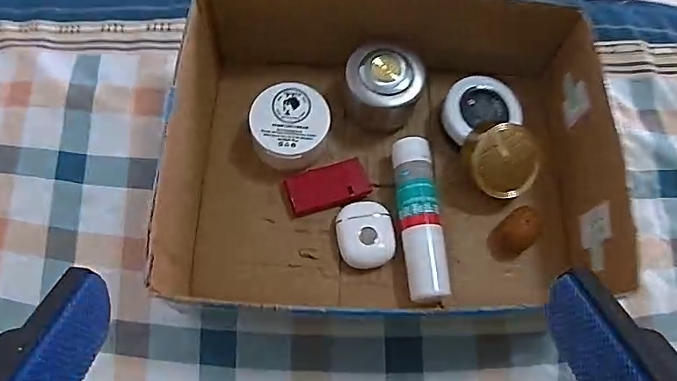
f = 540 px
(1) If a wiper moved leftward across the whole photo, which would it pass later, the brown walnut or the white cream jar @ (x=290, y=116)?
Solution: the white cream jar
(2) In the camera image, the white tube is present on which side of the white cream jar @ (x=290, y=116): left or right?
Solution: right
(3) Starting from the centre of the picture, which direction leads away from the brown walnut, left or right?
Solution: left
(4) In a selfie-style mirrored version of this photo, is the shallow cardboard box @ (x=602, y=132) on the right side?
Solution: no
